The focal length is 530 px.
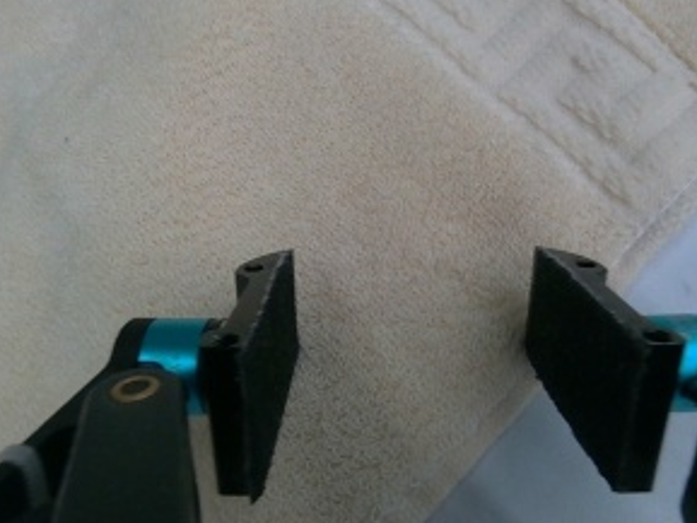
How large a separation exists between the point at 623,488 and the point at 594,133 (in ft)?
0.275

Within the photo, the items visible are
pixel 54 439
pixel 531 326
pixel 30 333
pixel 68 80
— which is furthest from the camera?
pixel 68 80

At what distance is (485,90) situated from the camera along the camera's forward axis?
0.129 meters

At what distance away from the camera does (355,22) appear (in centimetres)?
13.9

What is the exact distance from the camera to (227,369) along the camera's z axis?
66 mm

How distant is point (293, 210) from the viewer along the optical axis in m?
0.121

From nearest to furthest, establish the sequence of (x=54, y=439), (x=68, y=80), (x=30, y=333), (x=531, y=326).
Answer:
(x=54, y=439) < (x=531, y=326) < (x=30, y=333) < (x=68, y=80)

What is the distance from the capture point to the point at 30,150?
13.3 cm

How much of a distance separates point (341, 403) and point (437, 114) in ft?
0.235

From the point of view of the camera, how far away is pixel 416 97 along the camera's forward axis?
129 millimetres

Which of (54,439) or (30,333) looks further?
(30,333)

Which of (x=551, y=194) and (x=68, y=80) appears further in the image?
(x=68, y=80)

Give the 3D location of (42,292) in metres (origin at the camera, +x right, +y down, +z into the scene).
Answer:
(-0.069, 0.007, 0.119)

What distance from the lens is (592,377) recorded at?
0.073m

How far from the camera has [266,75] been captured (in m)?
0.135

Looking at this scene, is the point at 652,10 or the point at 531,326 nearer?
the point at 531,326

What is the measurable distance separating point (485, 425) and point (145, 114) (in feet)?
0.359

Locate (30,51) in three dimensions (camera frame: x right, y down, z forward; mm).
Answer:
(-86, -57, 144)

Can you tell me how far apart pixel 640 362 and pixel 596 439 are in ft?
0.050

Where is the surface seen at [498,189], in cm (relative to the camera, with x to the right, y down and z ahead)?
(3.4, -1.6, 11.9)

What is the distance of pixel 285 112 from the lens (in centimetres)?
13.1

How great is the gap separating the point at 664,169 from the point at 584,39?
0.040m
